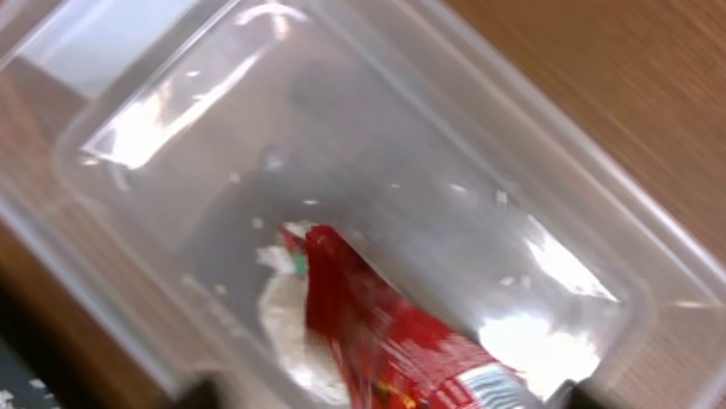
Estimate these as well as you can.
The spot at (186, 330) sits 31.9 centimeters from the camera.
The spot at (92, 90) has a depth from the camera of 30.6 centimeters.
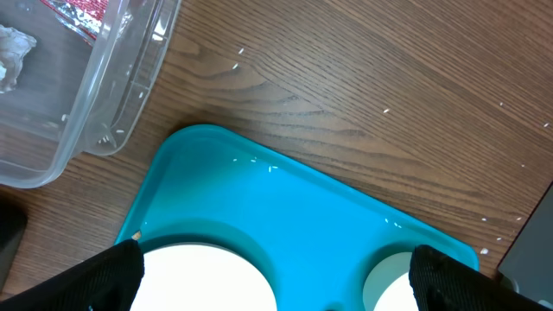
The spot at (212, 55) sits 25.6 centimeters from the camera.
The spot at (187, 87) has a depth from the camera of 25.9 centimeters.
